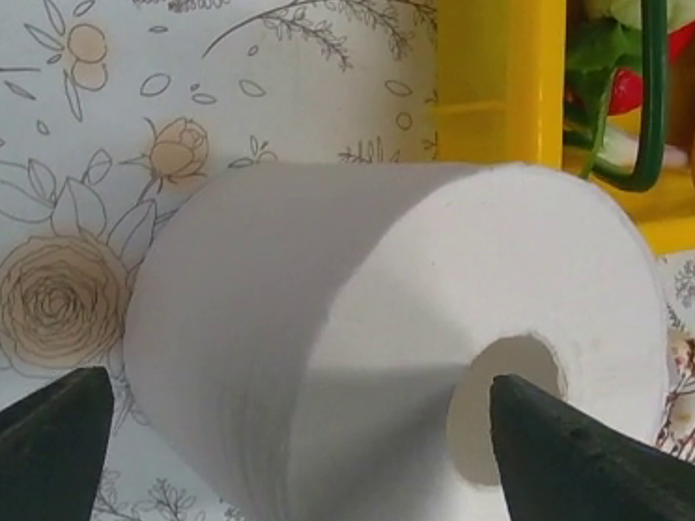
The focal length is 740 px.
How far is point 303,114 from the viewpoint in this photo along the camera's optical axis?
9.36 inches

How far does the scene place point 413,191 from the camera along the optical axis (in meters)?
0.144

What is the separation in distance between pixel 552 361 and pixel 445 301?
36 mm

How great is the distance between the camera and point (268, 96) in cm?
23.0

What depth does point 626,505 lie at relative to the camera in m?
0.088

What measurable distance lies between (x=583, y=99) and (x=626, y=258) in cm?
9.3

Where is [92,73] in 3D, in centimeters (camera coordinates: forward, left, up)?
(20.0, 7.0, 5.1)

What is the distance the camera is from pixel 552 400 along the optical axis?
4.95 inches

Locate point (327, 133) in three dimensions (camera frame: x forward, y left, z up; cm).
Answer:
(24.4, 0.7, 4.1)

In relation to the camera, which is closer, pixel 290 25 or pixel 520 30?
pixel 520 30

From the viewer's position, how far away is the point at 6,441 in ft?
0.324

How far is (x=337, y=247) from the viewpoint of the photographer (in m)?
0.141

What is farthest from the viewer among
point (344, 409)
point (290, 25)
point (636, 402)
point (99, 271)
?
point (290, 25)

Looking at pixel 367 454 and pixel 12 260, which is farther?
pixel 12 260

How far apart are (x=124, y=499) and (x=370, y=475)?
0.366 ft

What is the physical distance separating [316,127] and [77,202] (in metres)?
0.081

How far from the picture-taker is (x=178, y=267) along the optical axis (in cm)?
19.0

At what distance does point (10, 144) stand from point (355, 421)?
122mm

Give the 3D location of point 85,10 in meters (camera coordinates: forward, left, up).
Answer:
(0.198, 0.071, 0.068)

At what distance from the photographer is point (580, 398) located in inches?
6.77

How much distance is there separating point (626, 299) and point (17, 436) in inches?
5.41

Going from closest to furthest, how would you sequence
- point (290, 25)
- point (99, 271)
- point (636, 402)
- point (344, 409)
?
point (344, 409) → point (636, 402) → point (99, 271) → point (290, 25)

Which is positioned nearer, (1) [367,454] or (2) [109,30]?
(1) [367,454]
